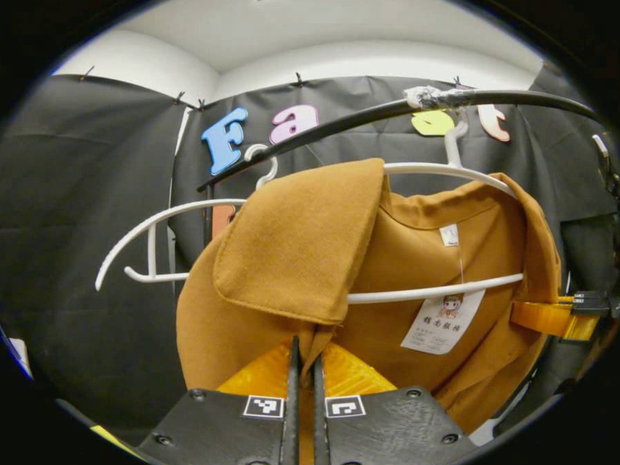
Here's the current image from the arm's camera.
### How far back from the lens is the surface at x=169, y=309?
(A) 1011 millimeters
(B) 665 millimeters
(B)

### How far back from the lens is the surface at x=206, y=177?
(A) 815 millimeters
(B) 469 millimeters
(A)

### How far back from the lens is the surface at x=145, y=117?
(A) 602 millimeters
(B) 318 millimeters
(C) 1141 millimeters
(A)

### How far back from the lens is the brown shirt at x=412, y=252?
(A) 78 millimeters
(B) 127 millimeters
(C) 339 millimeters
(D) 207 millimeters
(B)

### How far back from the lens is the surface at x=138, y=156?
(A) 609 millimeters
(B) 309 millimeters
(A)

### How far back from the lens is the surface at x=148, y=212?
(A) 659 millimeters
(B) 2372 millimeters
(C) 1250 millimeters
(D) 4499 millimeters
(A)

